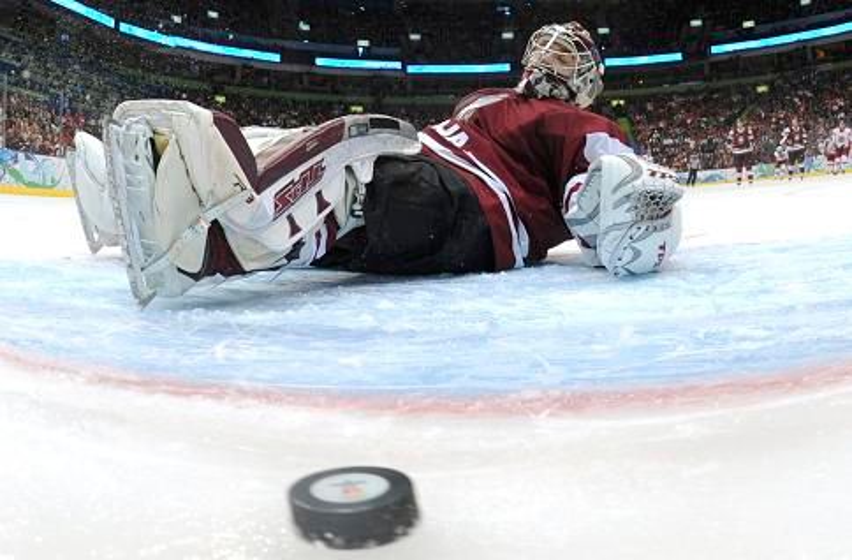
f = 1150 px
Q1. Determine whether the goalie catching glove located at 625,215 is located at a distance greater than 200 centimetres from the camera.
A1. yep

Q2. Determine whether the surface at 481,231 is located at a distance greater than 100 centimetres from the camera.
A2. yep

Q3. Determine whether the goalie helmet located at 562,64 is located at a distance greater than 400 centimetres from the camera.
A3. nope

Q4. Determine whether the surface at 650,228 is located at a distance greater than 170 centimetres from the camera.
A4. yep

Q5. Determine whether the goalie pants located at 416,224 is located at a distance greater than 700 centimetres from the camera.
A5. nope

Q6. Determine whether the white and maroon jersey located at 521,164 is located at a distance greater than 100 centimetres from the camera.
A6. yep

